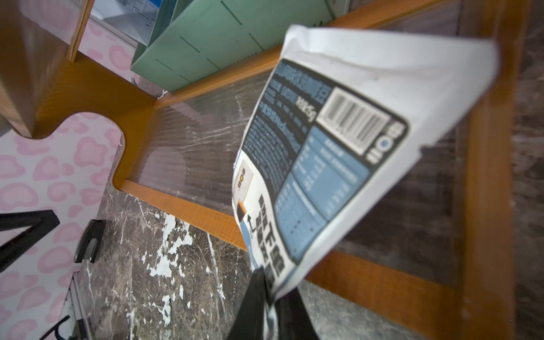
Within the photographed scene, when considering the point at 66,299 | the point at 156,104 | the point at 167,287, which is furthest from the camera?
the point at 66,299

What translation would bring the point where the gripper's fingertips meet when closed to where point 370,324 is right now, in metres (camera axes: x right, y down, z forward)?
(0.062, 0.039, 0.024)

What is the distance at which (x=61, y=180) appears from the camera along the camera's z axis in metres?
0.56

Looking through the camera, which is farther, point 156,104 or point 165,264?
point 156,104

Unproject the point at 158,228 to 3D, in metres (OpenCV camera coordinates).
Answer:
(-0.188, 0.091, 0.321)

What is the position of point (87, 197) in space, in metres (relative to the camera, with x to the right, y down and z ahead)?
(-0.586, 0.081, 0.610)

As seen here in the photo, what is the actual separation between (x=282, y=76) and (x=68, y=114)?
39.1 cm

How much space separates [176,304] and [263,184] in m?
0.24

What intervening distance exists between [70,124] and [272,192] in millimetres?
778

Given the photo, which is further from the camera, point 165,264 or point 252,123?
point 165,264

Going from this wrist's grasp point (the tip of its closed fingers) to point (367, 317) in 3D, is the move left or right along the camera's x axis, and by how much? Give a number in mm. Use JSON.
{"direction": "right", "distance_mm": 61}

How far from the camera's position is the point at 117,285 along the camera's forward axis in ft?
1.23

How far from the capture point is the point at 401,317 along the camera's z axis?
90mm

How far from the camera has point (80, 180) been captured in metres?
0.59

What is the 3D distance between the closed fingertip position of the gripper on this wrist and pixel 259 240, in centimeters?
1.8

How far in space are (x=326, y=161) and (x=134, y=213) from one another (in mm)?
464

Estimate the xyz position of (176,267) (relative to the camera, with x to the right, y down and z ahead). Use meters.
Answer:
(-0.130, 0.125, 0.264)

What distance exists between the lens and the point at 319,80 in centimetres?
7.5

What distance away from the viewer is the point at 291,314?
0.07 metres

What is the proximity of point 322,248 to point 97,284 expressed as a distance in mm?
615

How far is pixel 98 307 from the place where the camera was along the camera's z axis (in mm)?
411

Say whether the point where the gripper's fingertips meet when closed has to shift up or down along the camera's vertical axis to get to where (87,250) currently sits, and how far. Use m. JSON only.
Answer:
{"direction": "down", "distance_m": 0.143}

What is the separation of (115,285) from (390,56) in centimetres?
53.2

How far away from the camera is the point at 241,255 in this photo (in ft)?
0.64

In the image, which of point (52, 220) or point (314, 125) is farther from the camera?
point (52, 220)

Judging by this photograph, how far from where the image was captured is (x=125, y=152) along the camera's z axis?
1.222 feet

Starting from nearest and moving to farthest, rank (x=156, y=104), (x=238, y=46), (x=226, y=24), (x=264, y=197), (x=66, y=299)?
(x=264, y=197) → (x=226, y=24) → (x=238, y=46) → (x=156, y=104) → (x=66, y=299)
